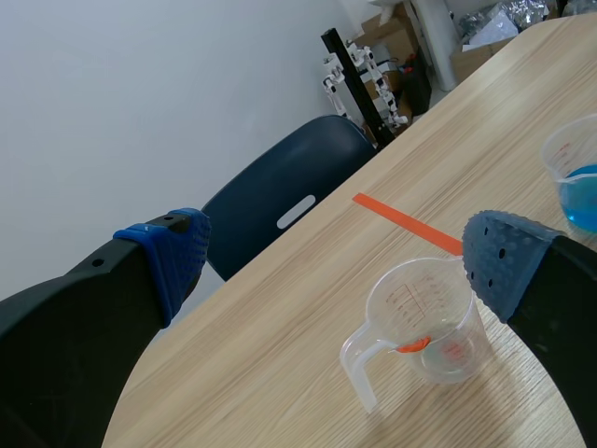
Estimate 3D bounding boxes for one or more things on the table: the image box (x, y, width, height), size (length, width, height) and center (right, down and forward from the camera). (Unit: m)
- clear plastic measuring cup: [340, 258, 151, 155], [0.121, 0.089, 0.087], [0.104, 0.100, 0.330] m

